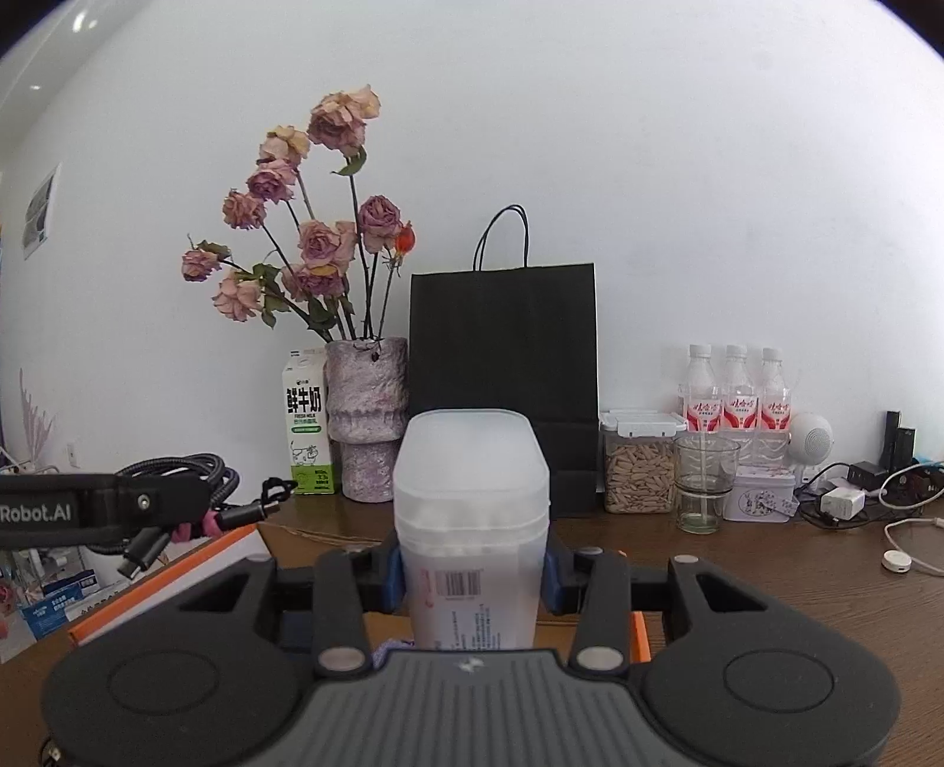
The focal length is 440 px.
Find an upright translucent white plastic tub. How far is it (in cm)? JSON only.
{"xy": [472, 520], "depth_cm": 9.6}
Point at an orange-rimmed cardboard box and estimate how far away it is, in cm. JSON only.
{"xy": [177, 570], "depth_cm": 27.2}
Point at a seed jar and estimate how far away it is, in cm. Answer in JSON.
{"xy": [641, 466], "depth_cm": 54.1}
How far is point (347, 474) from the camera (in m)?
0.65
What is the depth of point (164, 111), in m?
0.76
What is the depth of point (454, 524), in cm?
9.6
